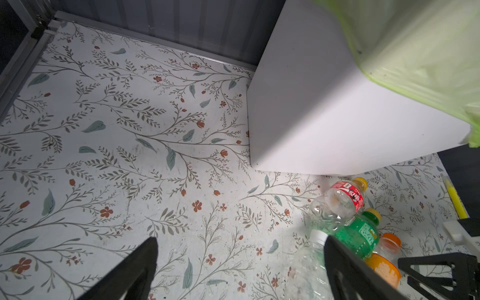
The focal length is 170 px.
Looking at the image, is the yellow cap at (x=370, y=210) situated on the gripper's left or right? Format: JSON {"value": "right"}
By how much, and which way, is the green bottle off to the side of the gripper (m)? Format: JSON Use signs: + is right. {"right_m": 0.212}
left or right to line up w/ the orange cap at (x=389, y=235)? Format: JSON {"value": "right"}
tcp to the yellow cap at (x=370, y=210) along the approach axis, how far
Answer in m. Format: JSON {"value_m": 0.192}
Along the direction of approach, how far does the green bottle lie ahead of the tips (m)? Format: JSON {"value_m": 0.138}
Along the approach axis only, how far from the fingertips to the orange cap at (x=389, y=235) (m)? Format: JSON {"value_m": 0.171}
